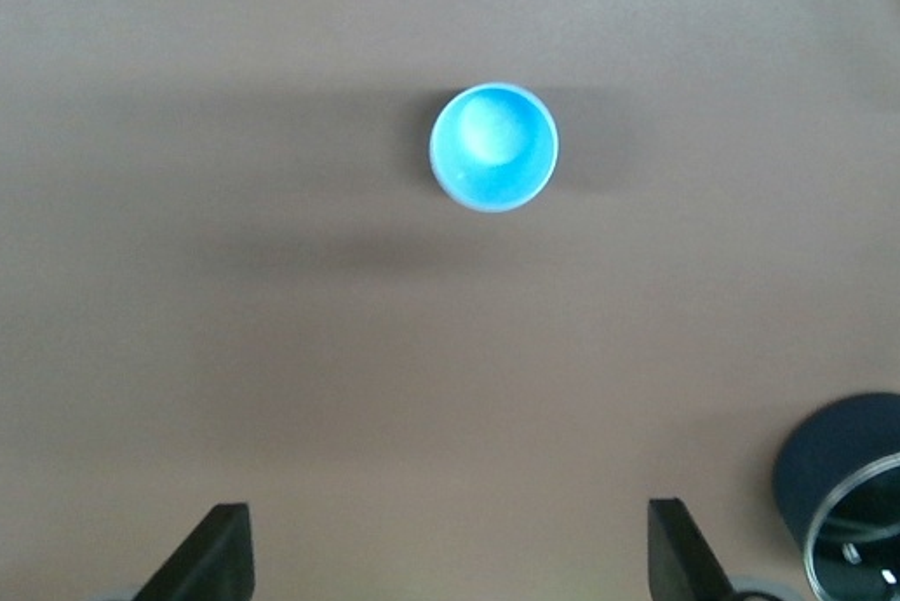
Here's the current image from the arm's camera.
| width (the sky-blue tapered plastic cup) | 8.5 cm |
| the sky-blue tapered plastic cup depth estimate | 46.8 cm |
